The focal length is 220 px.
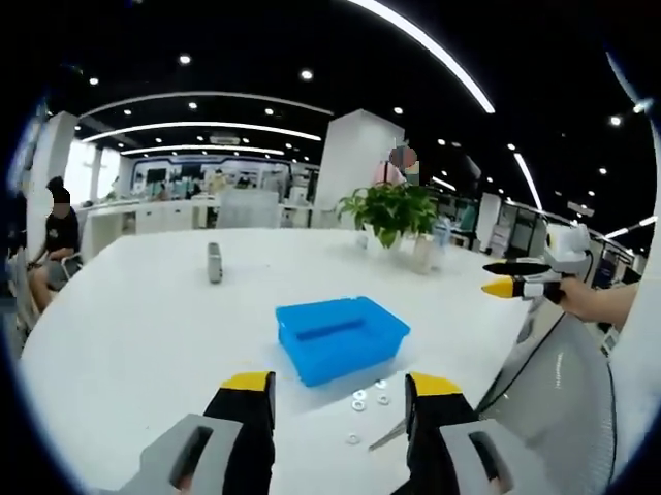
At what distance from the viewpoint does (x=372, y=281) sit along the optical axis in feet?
2.026

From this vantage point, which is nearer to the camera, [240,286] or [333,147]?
[240,286]

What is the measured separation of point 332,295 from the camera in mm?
493

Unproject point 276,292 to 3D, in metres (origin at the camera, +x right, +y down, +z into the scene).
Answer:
(-0.145, 0.053, 0.464)

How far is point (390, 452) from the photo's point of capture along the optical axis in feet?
0.527

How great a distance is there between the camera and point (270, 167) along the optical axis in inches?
174.01

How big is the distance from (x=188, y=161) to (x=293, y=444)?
5.566 metres

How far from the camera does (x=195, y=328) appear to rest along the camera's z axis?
289mm

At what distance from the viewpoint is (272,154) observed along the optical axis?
4.355 m

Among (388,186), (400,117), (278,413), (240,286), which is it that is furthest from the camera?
(400,117)

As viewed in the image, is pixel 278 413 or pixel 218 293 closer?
pixel 278 413

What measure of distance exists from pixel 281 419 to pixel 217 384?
3.59 inches

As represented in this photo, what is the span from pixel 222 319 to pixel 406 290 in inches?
18.27

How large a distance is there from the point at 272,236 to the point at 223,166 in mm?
4458

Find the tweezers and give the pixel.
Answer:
[384,437]

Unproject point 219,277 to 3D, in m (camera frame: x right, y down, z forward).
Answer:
(-0.280, 0.022, 0.443)

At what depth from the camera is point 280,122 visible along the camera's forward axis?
3.807 metres

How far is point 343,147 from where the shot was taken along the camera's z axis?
3.081 m

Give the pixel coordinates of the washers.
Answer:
(359, 394)
